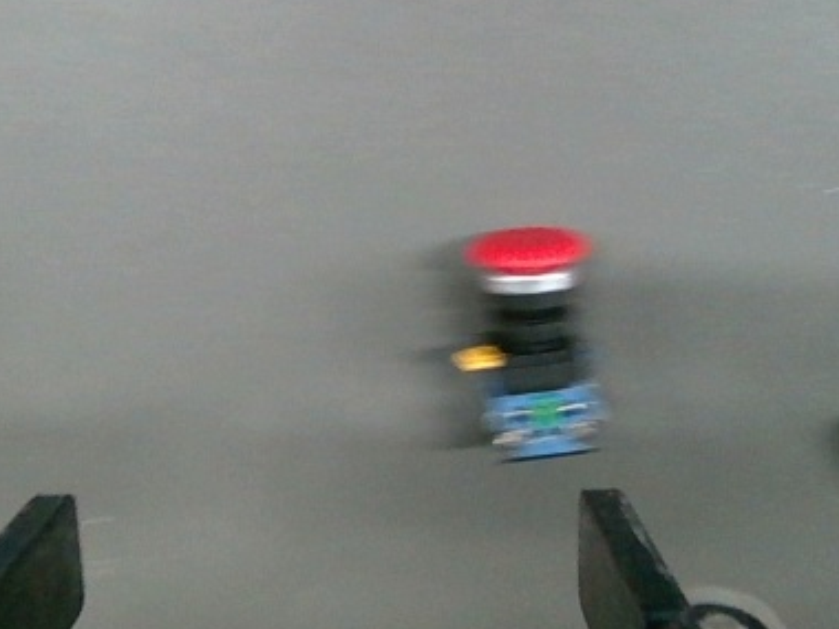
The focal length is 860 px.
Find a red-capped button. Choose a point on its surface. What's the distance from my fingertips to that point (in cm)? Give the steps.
Where the fingertips would meet: pixel (332, 549), depth ~ 16.4 cm
Red-capped button: pixel (519, 250), depth ~ 28.6 cm
Forward = object depth - fingertip depth = 28.6 - 16.4 = 12.2 cm
Right of the fingertips ~ 5.5 cm
Down from the fingertips ~ -5.4 cm
Straight-line distance = sqrt(forward**2 + right**2 + down**2) = sqrt(12.2**2 + 5.5**2 + (-5.4)**2) = 14.4 cm
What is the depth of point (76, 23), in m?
0.294
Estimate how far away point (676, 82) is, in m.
0.306
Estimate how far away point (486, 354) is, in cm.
29.4
